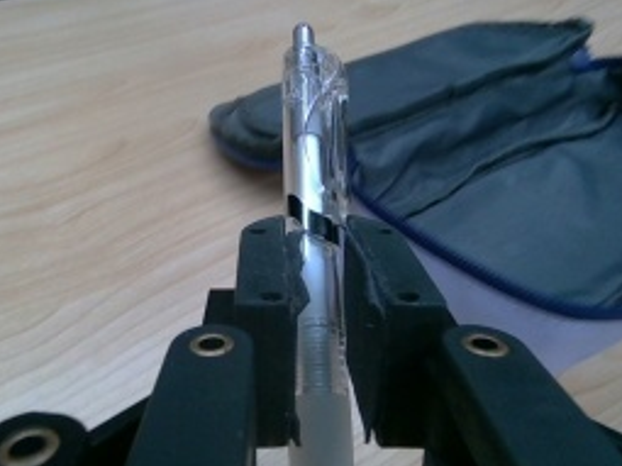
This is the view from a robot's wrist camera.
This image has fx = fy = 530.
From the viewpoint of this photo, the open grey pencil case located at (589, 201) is 26 cm away.
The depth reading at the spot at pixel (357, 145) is 24 cm.
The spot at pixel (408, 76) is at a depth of 30 cm.
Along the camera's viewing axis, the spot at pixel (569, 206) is 26 cm out.
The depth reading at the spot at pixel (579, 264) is 23 cm.
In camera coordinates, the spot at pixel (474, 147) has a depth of 27 cm.
